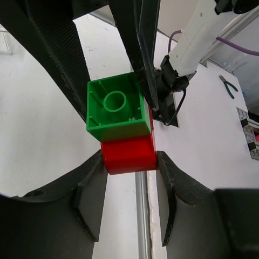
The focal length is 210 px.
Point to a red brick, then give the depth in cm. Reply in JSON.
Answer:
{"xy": [129, 155], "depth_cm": 12.6}

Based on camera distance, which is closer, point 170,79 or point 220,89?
point 170,79

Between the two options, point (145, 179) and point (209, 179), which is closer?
point (145, 179)

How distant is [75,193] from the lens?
0.078m

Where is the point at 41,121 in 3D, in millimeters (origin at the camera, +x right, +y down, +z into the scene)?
(-174, -17, 429)

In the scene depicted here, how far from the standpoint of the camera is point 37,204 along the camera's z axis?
4.9cm

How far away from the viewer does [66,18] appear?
130 millimetres

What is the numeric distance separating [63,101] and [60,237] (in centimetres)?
43.8

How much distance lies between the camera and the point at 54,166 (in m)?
0.405

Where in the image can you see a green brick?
(117, 107)

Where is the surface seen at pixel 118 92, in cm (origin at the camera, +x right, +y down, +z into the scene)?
(-0.6, -2.0, 11.7)

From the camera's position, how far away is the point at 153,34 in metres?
0.126

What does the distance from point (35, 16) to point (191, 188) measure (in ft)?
0.328

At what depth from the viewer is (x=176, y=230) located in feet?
0.210

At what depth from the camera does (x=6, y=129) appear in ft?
1.276

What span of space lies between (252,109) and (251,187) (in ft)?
7.765

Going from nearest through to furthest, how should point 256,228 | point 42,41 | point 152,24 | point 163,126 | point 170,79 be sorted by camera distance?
point 256,228
point 42,41
point 152,24
point 170,79
point 163,126

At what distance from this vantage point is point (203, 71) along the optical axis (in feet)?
2.892

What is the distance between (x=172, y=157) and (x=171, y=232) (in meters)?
0.511
